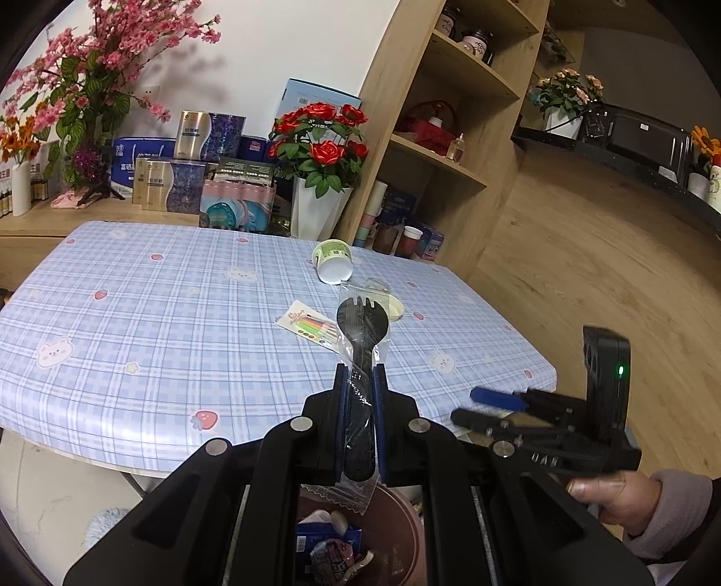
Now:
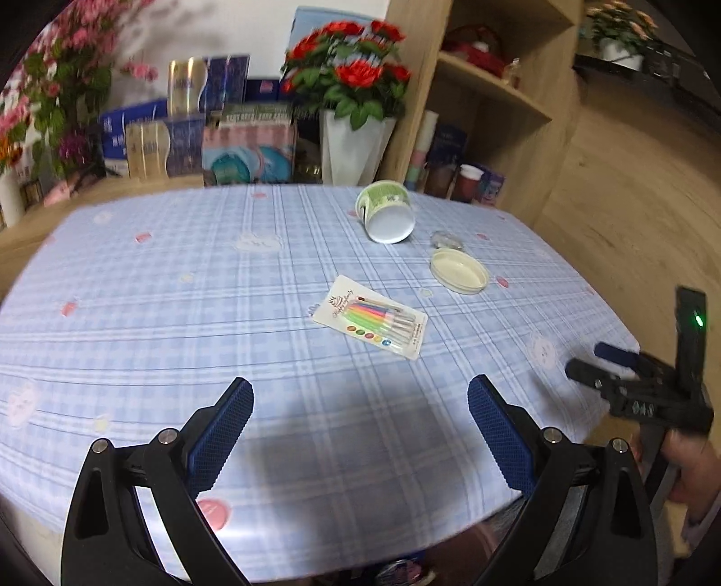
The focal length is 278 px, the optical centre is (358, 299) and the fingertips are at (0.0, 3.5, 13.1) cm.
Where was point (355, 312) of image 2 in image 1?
[304, 322]
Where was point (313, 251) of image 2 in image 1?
[279, 284]
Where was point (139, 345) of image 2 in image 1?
[161, 325]
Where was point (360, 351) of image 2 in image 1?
[304, 344]
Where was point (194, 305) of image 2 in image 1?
[200, 307]
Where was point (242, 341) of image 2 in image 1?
[232, 330]
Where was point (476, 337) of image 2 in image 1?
[387, 347]
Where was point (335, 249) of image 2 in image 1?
[295, 285]
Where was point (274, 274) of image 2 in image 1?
[253, 295]
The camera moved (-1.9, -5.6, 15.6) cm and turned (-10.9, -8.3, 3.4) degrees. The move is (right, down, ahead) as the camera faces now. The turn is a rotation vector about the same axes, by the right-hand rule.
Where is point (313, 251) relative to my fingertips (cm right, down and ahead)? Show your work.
Same point in image 1: (279, 284)
Lens distortion: small
With the camera's turn undone = (279, 284) rotated by (10.9, 8.3, -3.4) degrees = (317, 235)
Disparity in y = 235 - 251 = -16 px
Pixels from centre = 235 - 299 = -64 px
Depth = (focal length × move down - pixels from centre × move ahead) / disparity = (278 × (-5.6) - (-64) × 15.6) / (-16) = (-1556.8 - (-998.4)) / (-16) = -558.4 / (-16) = 34.9 cm
Right of the camera ≈ -5.8 cm
Down from the camera ≈ -6.2 cm
From the fingertips = (right, down, depth) - fingertips = (-5.8, -6.2, 34.9) - (0.0, 3.5, 13.1) = (-5.8, -9.7, 21.8) cm
Between the fingers? no
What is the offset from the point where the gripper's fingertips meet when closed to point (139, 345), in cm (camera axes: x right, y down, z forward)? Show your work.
Same point in image 1: (161, 325)
Lens distortion: too large to triangulate
Estimated depth ≈ 19.7 cm
Right of the camera ≈ -20.6 cm
Down from the camera ≈ 4.3 cm
From the fingertips = (right, down, depth) - fingertips = (-20.6, 4.3, 19.7) - (0.0, 3.5, 13.1) = (-20.6, 0.8, 6.6) cm
Between the fingers? no
